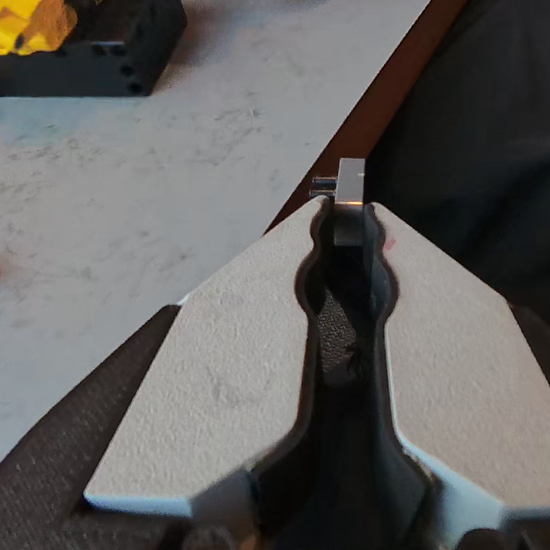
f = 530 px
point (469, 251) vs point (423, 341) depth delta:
14.4 cm
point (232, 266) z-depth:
10.8 cm
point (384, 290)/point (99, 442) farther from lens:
point (384, 290)
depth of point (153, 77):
22.5 cm
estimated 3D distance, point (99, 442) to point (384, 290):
5.4 cm
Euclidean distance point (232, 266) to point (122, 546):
5.5 cm
